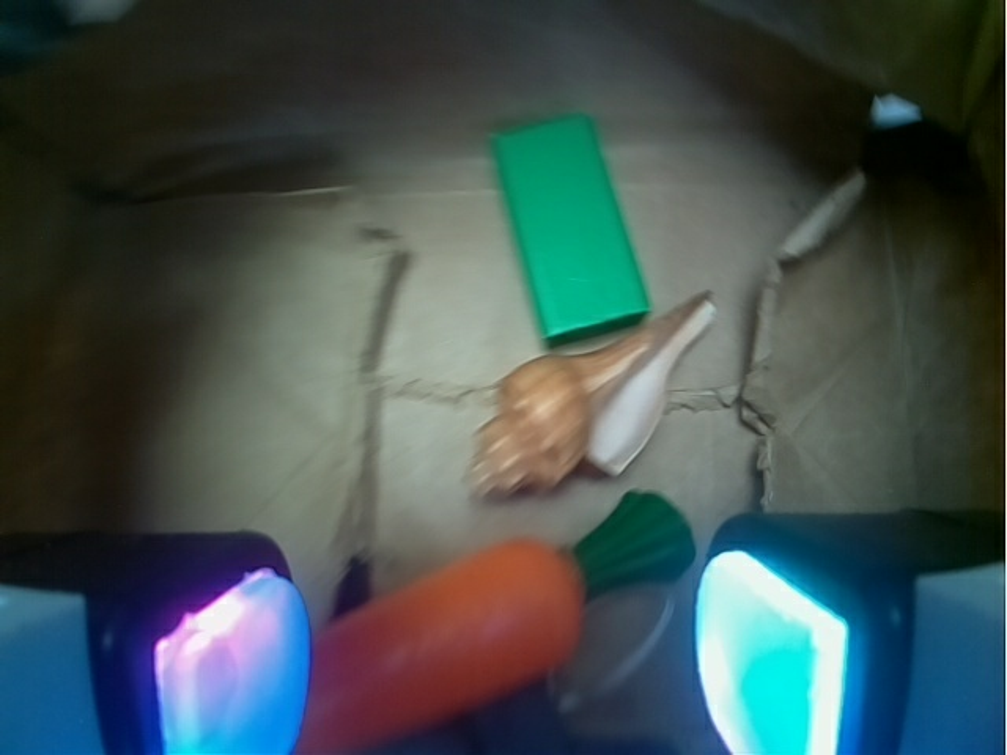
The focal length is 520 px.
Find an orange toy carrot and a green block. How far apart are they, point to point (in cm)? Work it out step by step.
Orange toy carrot: pixel (457, 640), depth ≈ 10.3 cm
Green block: pixel (582, 271), depth ≈ 13.8 cm
Offset across the image ≈ 8.8 cm
Depth offset = 13.8 − 10.3 = 3.5 cm
Total distance = √(offset across the image² + depth offset²) = √(8.8² + 3.5²) = 9.5 cm
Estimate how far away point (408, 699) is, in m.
0.101
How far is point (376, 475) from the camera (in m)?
0.147
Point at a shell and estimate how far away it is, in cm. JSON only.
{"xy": [551, 401], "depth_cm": 11.7}
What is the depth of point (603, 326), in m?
0.139
